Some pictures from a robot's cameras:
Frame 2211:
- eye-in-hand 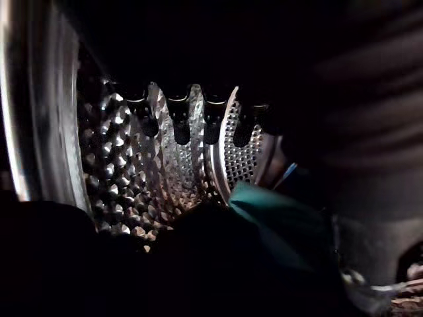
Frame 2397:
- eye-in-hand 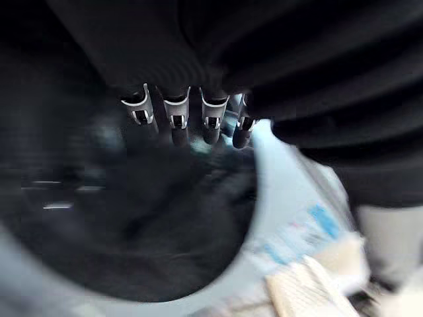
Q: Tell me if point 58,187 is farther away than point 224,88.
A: yep
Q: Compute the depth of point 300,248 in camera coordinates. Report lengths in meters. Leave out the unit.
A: 0.254
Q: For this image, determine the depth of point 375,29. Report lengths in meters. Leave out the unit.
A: 0.042
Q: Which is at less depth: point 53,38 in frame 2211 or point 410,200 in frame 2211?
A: point 410,200 in frame 2211
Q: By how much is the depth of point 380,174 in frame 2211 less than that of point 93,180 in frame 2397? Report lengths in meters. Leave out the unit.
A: 0.129
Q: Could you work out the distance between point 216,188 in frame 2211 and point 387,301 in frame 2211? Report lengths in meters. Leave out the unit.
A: 0.374
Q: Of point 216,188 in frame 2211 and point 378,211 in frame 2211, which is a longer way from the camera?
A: point 216,188 in frame 2211
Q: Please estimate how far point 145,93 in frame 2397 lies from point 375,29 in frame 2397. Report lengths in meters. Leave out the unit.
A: 0.112
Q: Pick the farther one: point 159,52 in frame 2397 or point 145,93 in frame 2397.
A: point 145,93 in frame 2397
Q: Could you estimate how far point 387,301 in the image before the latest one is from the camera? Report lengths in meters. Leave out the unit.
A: 0.087
